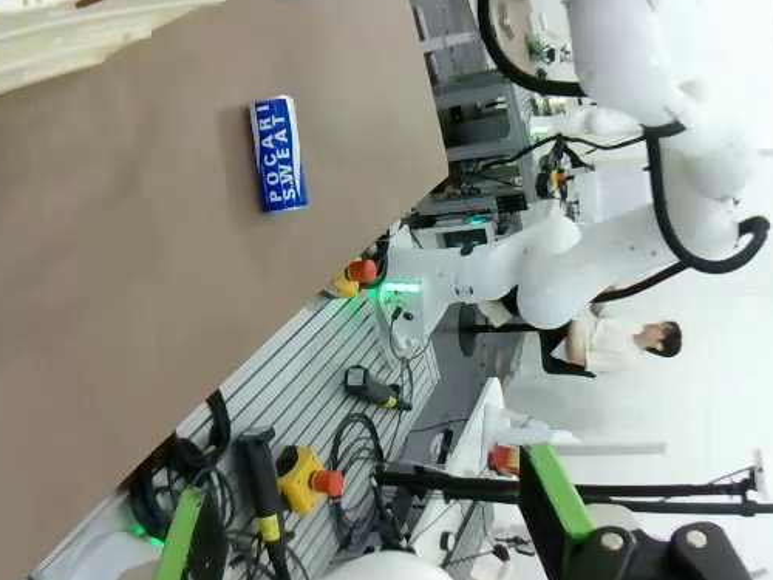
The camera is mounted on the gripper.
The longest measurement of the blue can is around 0.133 m.
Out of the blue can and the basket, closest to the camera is the basket.
